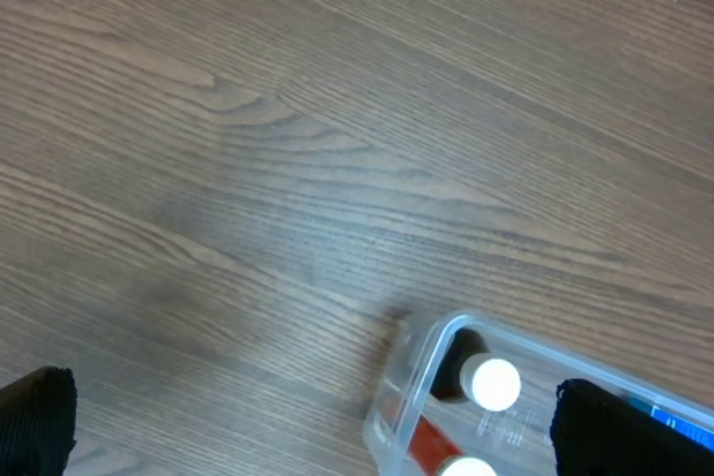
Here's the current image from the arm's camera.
[request] Does a 16 millimetres opening suffice to grasp the white ribbed cap at (493, 386) across its width?
[reply] No
